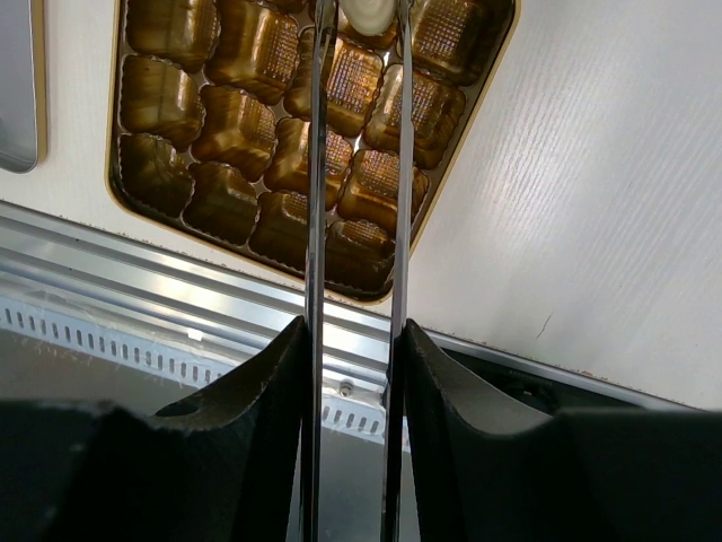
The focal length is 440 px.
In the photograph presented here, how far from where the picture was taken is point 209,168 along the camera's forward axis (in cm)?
25.4

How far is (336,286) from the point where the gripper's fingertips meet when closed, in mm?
118

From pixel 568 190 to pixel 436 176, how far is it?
0.332ft

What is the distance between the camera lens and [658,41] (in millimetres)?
229

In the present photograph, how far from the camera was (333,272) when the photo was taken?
0.267 m

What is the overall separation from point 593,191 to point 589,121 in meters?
0.043

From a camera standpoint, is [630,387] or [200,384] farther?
[200,384]

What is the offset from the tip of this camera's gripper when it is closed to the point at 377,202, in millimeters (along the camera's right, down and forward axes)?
(11, -57, 105)

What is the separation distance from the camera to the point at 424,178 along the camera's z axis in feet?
0.757

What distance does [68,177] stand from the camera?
320 mm

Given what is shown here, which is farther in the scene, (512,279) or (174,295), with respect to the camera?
(174,295)

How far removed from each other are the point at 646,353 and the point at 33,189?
0.469m

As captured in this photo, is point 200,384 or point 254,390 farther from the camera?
point 200,384

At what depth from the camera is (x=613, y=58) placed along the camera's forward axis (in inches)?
9.28

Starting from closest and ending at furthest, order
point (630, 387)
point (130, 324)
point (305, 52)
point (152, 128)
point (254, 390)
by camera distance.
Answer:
point (254, 390) < point (305, 52) < point (152, 128) < point (630, 387) < point (130, 324)

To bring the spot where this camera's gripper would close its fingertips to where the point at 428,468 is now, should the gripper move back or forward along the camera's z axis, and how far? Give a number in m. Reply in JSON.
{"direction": "back", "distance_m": 0.075}

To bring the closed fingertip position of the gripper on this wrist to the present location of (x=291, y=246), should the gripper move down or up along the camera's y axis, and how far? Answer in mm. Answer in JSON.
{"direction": "up", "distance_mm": 32}

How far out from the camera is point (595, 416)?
0.034 m

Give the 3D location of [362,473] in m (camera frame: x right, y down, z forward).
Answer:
(0.000, 0.189, 0.409)

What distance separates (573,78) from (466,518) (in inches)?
9.93

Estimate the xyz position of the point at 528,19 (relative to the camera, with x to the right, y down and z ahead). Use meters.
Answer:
(0.089, -0.134, 0.234)

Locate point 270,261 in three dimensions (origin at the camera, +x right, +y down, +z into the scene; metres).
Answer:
(-0.055, -0.005, 0.263)

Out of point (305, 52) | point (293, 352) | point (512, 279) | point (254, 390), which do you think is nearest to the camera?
point (254, 390)

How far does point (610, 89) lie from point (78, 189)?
36.0cm

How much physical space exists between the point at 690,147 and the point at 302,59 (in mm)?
222

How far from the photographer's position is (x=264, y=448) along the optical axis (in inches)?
2.83

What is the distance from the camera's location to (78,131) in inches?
11.90
